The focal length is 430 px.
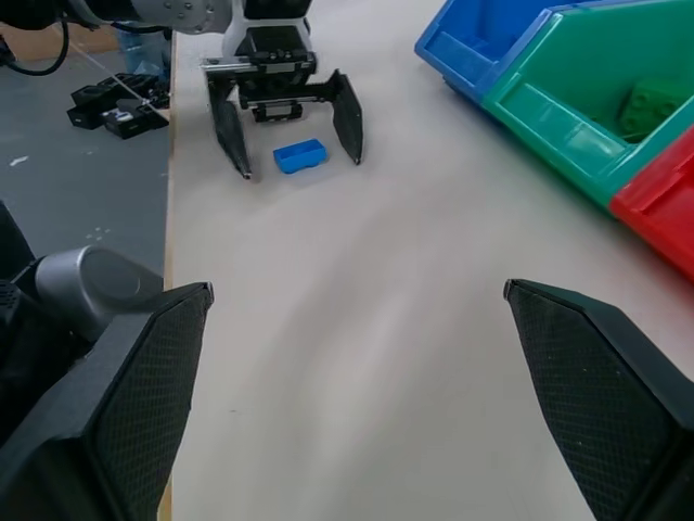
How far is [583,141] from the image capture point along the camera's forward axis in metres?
0.221

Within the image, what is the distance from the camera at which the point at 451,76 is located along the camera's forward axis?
315 mm

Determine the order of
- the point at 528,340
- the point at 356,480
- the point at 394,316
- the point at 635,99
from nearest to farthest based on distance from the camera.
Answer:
the point at 528,340, the point at 356,480, the point at 394,316, the point at 635,99

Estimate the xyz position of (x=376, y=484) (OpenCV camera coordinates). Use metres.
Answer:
(0.012, 0.077, 0.145)

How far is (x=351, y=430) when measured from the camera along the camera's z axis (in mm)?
160

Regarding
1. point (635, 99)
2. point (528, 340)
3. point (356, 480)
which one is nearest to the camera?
point (528, 340)

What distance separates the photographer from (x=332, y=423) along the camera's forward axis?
6.39 inches

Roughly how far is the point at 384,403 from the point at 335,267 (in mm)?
80

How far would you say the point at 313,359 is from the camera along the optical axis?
18.4 centimetres

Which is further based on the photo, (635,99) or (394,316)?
(635,99)

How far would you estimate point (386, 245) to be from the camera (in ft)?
0.765

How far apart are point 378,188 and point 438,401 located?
0.487ft

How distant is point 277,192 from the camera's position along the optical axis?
27.8cm

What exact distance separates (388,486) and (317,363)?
0.057 meters

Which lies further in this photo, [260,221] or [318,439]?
[260,221]

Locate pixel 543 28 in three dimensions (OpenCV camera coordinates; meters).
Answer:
(0.124, -0.141, 0.259)

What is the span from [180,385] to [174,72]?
429 millimetres

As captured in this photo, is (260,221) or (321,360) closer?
(321,360)

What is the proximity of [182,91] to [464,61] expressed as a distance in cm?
25.2

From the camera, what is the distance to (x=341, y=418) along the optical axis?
16.4cm

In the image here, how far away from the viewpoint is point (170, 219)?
0.258 metres

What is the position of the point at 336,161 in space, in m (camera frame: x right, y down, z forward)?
(-0.003, -0.069, 0.300)

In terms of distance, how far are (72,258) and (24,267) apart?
0.043m
